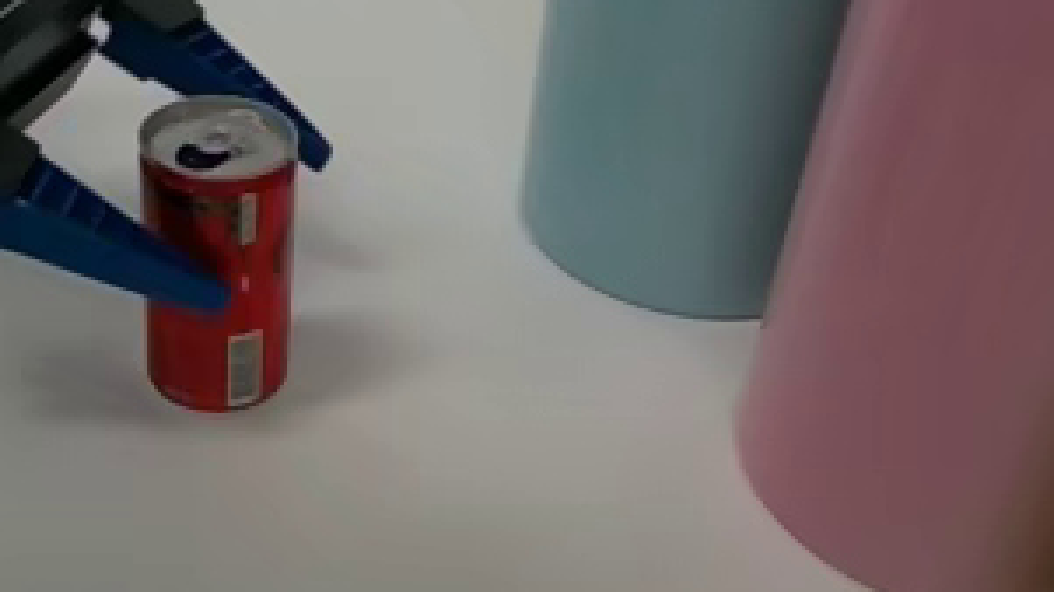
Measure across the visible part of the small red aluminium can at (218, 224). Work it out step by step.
Physical size ~ 10.5 cm
Opposite edges: (218, 99), (218, 411)
Size in pixels = 411 - 99 = 312 px
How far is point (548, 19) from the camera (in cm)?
53.4
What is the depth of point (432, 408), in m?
0.487
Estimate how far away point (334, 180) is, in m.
0.603
